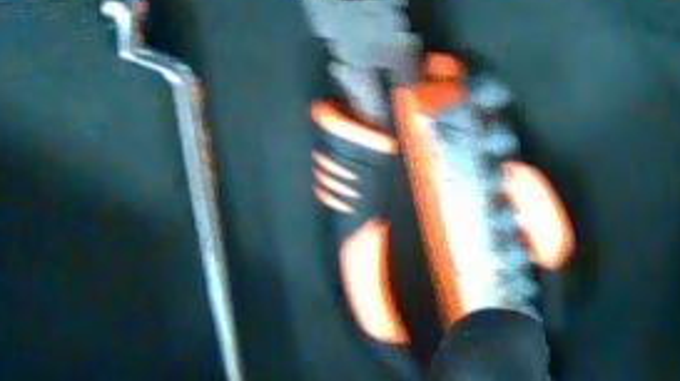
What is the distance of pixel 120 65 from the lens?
0.183 m

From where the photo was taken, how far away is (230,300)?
0.215 meters

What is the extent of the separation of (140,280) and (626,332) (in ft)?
0.460

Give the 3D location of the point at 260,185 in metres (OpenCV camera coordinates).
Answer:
(-0.018, -0.001, 0.204)

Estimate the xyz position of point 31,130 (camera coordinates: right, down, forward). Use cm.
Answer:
(-6.5, -1.3, 18.5)

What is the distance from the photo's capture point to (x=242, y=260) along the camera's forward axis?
0.211 metres

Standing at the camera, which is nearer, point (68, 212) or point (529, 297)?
point (68, 212)

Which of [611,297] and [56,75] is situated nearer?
[56,75]

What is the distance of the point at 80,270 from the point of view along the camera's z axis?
0.203 m

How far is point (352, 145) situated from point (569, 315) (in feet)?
0.325

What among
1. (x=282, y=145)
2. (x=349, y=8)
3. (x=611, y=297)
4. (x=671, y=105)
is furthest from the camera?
(x=611, y=297)

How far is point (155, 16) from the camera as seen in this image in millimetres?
180

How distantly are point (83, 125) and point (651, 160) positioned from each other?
0.153 m

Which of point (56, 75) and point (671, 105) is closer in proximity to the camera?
point (56, 75)

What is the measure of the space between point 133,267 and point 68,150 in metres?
0.033

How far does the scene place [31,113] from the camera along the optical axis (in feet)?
0.602

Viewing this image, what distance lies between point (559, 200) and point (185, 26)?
0.370 feet

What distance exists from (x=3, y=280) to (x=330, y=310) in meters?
0.079

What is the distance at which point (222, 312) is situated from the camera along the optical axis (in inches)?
8.52

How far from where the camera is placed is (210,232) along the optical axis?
0.674 ft

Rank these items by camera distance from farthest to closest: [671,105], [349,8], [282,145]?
[671,105] > [282,145] > [349,8]

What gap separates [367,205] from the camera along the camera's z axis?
0.195 meters

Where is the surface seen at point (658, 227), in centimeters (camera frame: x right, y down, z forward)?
(9.9, 1.2, 24.1)
